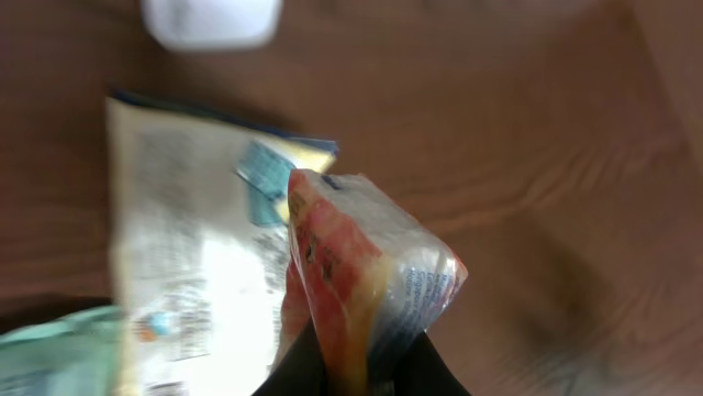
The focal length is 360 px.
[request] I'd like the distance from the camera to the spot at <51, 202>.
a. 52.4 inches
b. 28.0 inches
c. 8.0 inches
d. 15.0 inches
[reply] c
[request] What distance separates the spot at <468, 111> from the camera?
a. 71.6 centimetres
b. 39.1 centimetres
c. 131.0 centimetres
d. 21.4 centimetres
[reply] b
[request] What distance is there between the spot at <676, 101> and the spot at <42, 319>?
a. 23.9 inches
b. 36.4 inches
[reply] b
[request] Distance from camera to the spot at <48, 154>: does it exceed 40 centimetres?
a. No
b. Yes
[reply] a
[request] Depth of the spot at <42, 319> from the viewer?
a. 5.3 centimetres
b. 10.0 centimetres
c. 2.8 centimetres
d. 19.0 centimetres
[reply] d
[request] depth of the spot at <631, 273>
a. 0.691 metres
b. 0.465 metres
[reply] b
